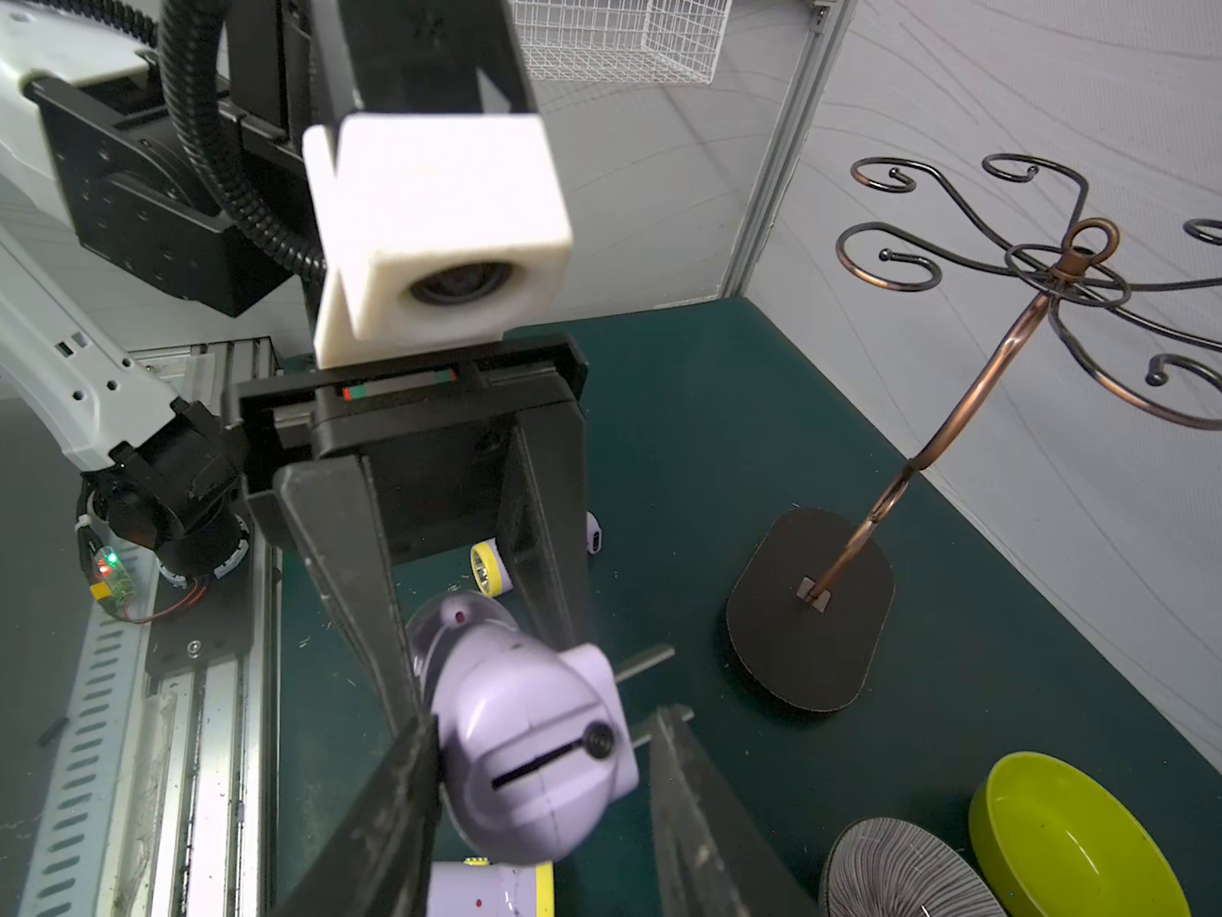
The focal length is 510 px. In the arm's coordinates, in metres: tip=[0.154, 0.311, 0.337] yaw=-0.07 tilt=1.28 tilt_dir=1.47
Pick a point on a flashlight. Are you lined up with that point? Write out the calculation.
Flashlight: at (525, 761)
Where the gripper would land if it went straight down: (539, 745)
Offset right in the picture ≈ -0.002 m
Offset up in the picture ≈ -0.002 m
Picture right, in the arm's axes = (cos(yaw), sin(yaw)) = (cos(-0.07), sin(-0.07)) = (0.998, -0.070)
Picture up, in the arm's axes = (-sin(yaw), cos(yaw)) = (0.070, 0.998)
Move = offset right * picture right + offset up * picture up = -0.002 * (0.998, -0.070) + (-0.002) * (0.070, 0.998) = (-0.002, -0.002) m
Target = tip + move = (0.154, 0.311) + (-0.002, -0.002) = (0.152, 0.309) m
Distance to move = sqrt((-0.002)^2 + (-0.002)^2) = 0.003 m
Lined up (within 0.02 m)? 0.003 < 0.02, so yes
